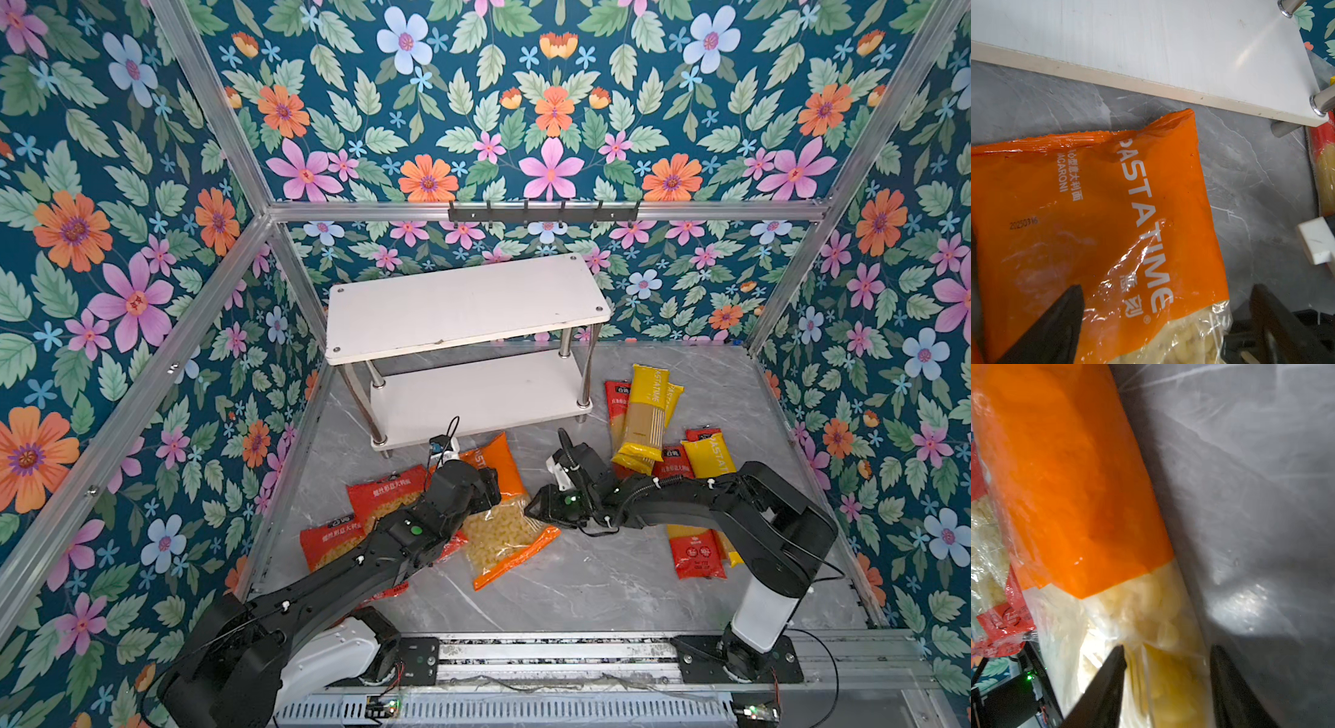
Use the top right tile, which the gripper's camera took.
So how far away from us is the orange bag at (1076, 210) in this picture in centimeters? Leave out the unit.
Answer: 15.2
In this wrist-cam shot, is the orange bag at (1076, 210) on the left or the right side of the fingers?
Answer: left
